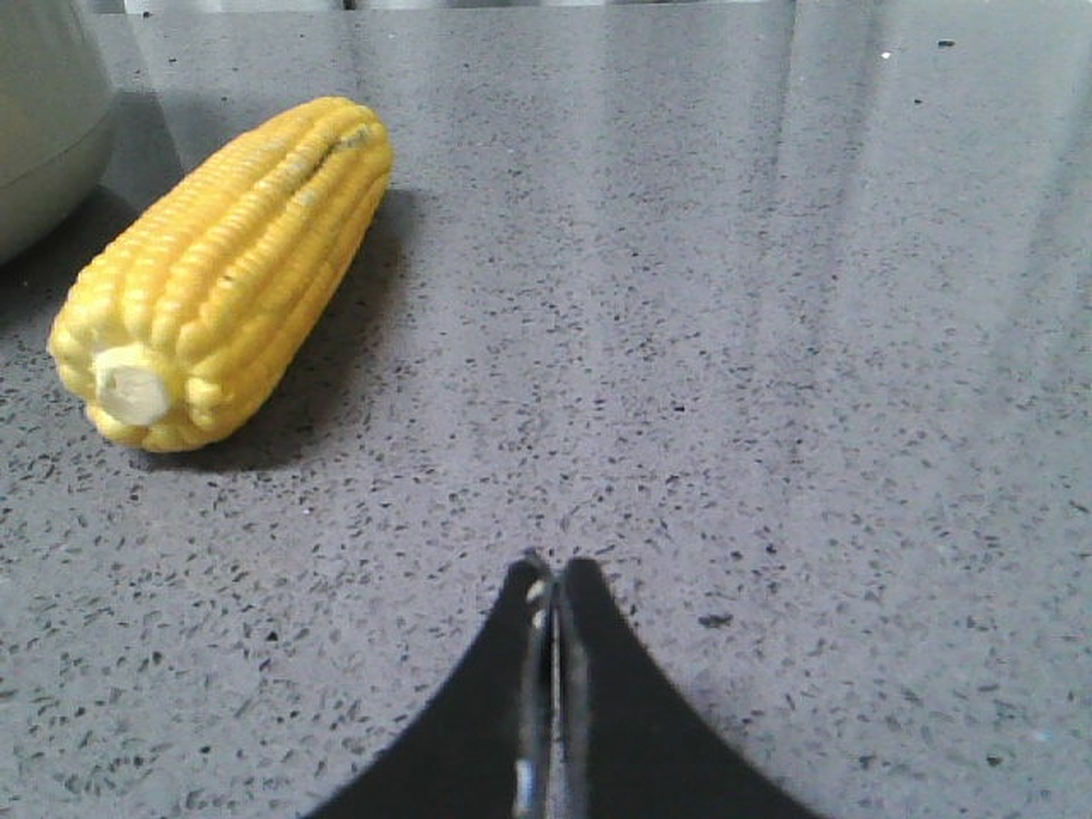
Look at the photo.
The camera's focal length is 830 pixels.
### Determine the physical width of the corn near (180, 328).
4.8 cm

